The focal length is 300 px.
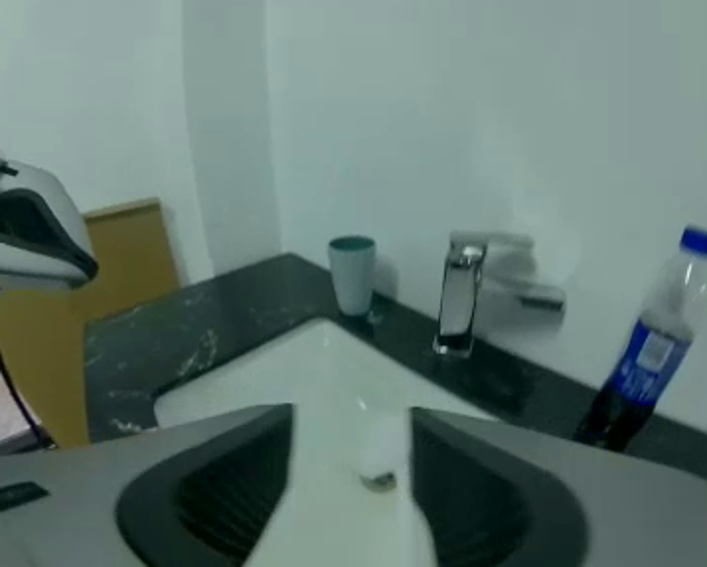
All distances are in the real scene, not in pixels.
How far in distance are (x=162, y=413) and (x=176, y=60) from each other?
74.8 cm

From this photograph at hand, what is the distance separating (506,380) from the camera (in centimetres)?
39.9

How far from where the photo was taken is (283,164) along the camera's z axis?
28.13 inches

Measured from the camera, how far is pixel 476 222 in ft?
1.388

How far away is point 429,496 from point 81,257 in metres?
0.237

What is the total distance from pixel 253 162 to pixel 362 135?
347 mm

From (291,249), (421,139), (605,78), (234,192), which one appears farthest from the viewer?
(291,249)

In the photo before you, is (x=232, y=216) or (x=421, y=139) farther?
(x=232, y=216)

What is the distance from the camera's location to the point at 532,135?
32.1cm

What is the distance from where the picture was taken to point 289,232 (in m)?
0.800

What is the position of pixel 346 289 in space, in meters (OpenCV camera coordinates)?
(-0.012, 0.011, 0.514)

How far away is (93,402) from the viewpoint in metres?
0.355

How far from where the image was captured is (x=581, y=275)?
1.116 ft

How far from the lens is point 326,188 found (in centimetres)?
63.1

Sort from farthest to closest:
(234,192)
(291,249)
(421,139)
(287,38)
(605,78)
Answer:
(291,249), (234,192), (287,38), (421,139), (605,78)

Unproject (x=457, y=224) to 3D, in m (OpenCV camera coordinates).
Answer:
(0.163, -0.091, 0.447)

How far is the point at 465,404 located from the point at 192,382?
39.6 cm

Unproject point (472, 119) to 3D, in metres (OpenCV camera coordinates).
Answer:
(0.169, -0.228, 0.366)

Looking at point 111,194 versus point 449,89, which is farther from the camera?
point 111,194

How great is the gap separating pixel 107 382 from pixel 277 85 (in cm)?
71.6

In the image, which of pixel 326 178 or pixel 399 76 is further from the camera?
pixel 326 178

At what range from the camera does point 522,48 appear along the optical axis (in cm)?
28.1

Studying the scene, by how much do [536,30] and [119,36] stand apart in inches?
45.93
